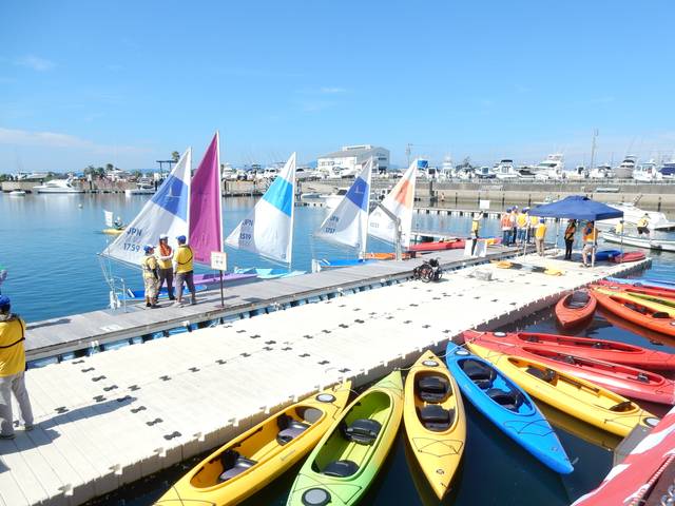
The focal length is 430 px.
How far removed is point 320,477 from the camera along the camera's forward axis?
22.5 feet

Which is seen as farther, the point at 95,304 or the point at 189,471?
the point at 95,304

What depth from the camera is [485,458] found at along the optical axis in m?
8.98

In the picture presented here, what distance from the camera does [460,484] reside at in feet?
27.0

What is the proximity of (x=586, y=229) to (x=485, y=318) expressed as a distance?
12.4 meters

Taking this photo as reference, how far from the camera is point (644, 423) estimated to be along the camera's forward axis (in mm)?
8742

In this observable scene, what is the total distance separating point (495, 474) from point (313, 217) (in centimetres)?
5992

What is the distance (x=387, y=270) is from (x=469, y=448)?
12642 millimetres

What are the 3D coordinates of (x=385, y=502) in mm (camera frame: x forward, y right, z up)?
(7762, 865, -4494)

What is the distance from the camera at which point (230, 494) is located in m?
6.60

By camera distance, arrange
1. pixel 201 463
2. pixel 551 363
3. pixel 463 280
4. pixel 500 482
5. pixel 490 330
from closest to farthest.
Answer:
pixel 201 463, pixel 500 482, pixel 551 363, pixel 490 330, pixel 463 280

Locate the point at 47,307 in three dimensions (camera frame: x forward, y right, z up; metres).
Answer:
(22.42, -15.07, -2.83)

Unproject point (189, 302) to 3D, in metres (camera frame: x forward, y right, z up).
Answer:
(15.48, -5.33, -1.76)

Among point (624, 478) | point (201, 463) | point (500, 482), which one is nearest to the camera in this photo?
point (624, 478)

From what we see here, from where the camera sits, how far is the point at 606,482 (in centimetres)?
599

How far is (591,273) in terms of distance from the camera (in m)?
22.6

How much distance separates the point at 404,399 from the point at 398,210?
15.8 meters

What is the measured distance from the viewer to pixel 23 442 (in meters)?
7.62

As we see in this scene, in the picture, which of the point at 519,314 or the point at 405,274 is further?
the point at 405,274

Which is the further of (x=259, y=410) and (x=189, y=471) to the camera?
(x=259, y=410)

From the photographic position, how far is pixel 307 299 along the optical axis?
17609mm

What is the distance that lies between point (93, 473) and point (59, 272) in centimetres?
2799

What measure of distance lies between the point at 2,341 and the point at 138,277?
78.6ft
